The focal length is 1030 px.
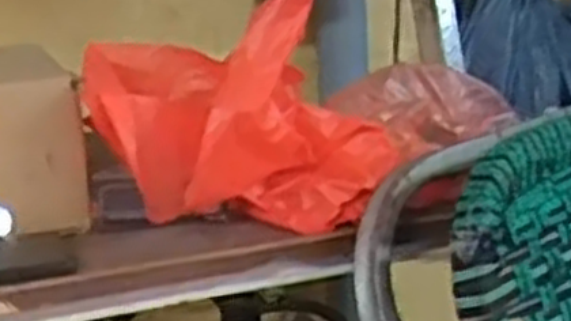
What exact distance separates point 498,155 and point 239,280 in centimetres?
21.5

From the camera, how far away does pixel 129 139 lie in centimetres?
74.8

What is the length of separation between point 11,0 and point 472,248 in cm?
85.3

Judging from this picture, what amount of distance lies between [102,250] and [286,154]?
16.4 centimetres

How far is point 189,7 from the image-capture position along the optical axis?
1.433 meters

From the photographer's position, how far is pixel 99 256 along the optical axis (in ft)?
2.668

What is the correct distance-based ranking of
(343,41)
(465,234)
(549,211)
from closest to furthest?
1. (465,234)
2. (549,211)
3. (343,41)

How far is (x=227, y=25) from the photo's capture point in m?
1.447

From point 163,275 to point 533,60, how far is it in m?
0.902

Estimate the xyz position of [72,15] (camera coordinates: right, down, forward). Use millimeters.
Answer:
(-281, -191, 1381)

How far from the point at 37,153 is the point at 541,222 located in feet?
1.253

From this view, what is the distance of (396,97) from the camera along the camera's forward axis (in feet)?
2.949

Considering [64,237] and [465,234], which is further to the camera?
[64,237]

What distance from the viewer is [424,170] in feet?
2.711

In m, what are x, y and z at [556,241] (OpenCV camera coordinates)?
(0.201, 0.060, 0.757)

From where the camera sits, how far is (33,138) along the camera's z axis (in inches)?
31.09

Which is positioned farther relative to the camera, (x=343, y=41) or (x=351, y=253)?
(x=343, y=41)

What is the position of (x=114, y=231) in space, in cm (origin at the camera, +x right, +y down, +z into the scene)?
(-13.3, 5.6, 81.5)

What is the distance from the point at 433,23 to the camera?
1.047 m

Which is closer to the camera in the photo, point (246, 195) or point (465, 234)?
point (465, 234)

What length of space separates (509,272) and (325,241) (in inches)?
5.81

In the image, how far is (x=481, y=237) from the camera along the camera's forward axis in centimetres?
68.2

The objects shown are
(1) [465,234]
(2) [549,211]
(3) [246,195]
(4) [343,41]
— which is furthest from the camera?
(4) [343,41]
